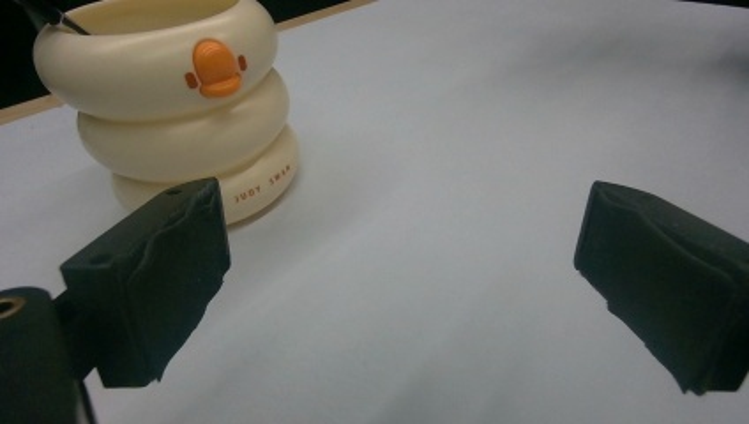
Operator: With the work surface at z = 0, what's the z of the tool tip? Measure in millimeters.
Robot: 72
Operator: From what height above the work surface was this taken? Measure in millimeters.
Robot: 139
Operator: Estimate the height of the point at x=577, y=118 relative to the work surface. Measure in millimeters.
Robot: 0
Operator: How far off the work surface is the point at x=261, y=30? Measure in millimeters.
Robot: 90
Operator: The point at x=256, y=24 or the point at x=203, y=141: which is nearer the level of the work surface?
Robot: point at x=203, y=141
